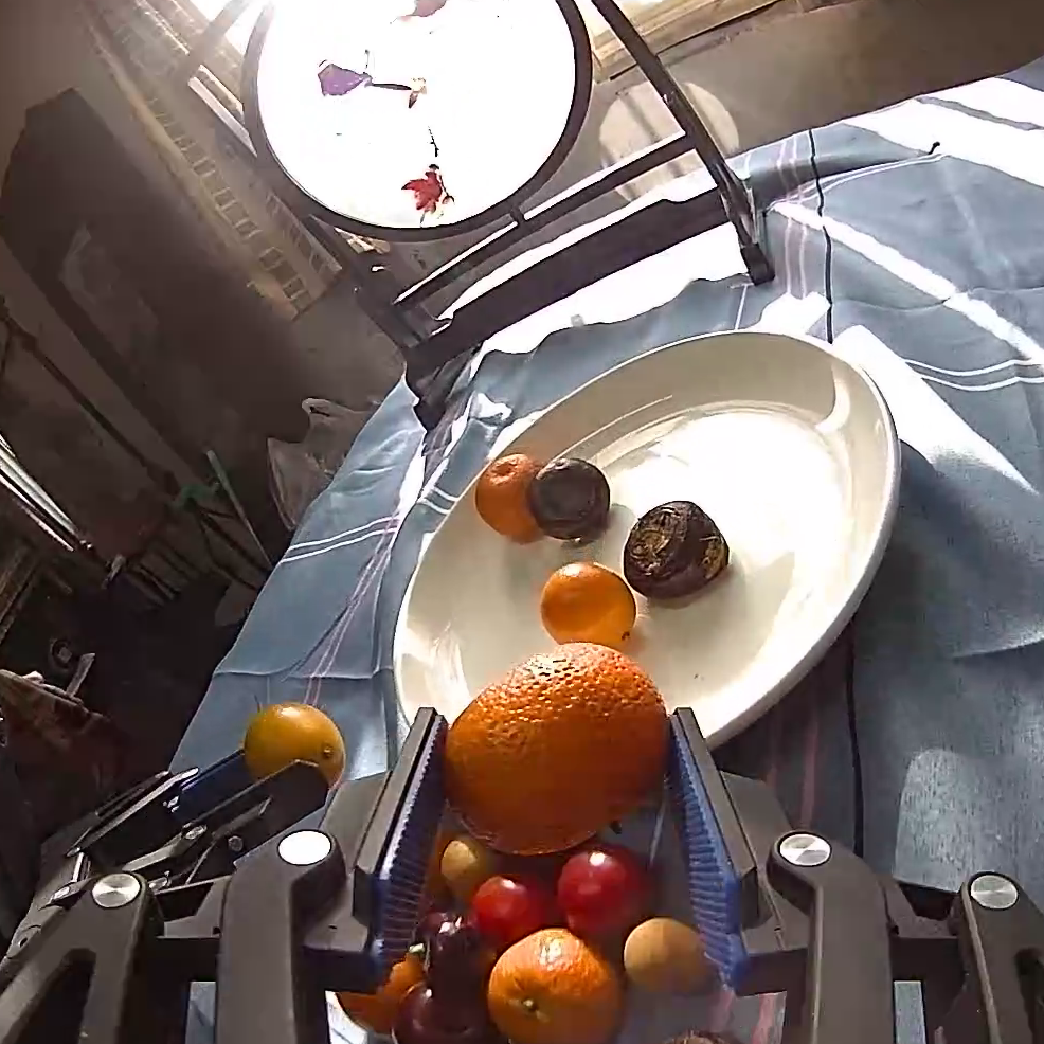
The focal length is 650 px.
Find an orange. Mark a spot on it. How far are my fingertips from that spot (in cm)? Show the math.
Where the fingertips would meet: pixel (563, 741), depth: about 12.9 cm
Orange: pixel (556, 750), depth: about 11.2 cm
Ahead = object depth - fingertip depth = 11.2 - 12.9 = -1.7 cm
Right of the fingertips: about -0.1 cm
Down from the fingertips: about -0.3 cm
Straight-line distance = sqrt(ahead^2 + right^2 + down^2) = sqrt((-1.7)^2 + (-0.1)^2 + (-0.3)^2) = 1.7 cm
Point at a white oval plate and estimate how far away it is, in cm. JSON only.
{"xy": [762, 430], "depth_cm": 30.0}
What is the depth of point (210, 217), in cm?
107.4
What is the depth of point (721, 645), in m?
0.244
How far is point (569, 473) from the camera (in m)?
0.330
